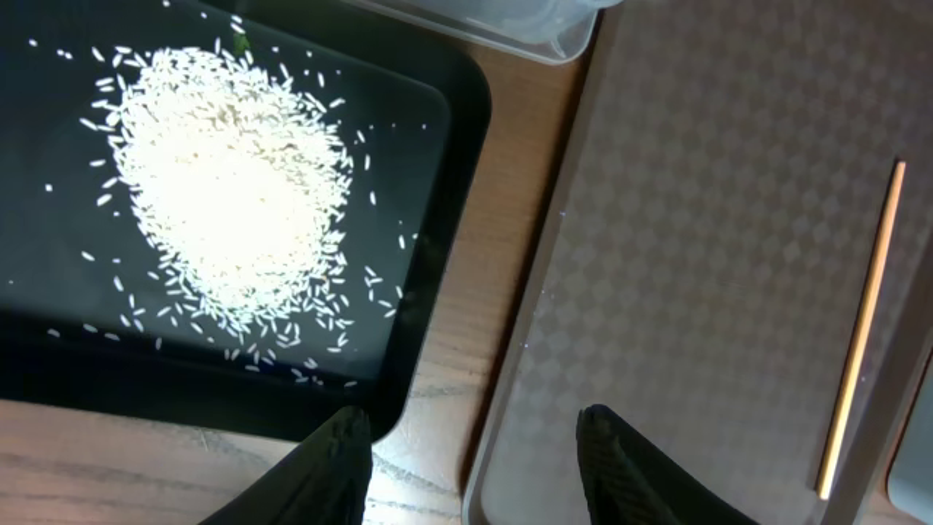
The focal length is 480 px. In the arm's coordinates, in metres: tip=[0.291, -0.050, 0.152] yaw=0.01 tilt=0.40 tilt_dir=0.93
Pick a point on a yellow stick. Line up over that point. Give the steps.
Yellow stick: pixel (882, 241)
Spot straight below the gripper: (392, 284)
Offset right in the image ≈ 0.329 m
Offset up in the image ≈ 0.020 m
Image right, in the arm's axes = (cos(yaw), sin(yaw)) = (cos(0.01), sin(0.01)) = (1.000, 0.010)
Image up, in the arm's axes = (-sin(yaw), cos(yaw)) = (-0.010, 1.000)
Move = offset right × image right + offset up × image up = 0.329 × (1.000, 0.010) + 0.020 × (-0.010, 1.000) = (0.329, 0.023) m
Target = tip + move = (0.291, -0.050) + (0.329, 0.023) = (0.620, -0.027) m
Distance to move = √(0.329² + 0.023²) = 0.330 m
Already lined up (within 0.02 m)? 0.330 ≥ 0.02, so no
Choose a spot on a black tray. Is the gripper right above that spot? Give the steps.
Black tray: pixel (410, 82)
Spot straight below the gripper: (392, 284)
Offset right in the image ≈ 0.009 m
Offset up in the image ≈ 0.101 m
Image right, in the arm's axes = (cos(yaw), sin(yaw)) = (cos(0.01), sin(0.01)) = (1.000, 0.010)
Image up, in the arm's axes = (-sin(yaw), cos(yaw)) = (-0.010, 1.000)
Move = offset right × image right + offset up × image up = 0.009 × (1.000, 0.010) + 0.101 × (-0.010, 1.000) = (0.008, 0.101) m
Target = tip + move = (0.291, -0.050) + (0.008, 0.101) = (0.299, 0.051) m
Distance to move = √(0.008² + 0.101²) = 0.101 m
Lined up (within 0.02 m)? 0.101 ≥ 0.02, so no
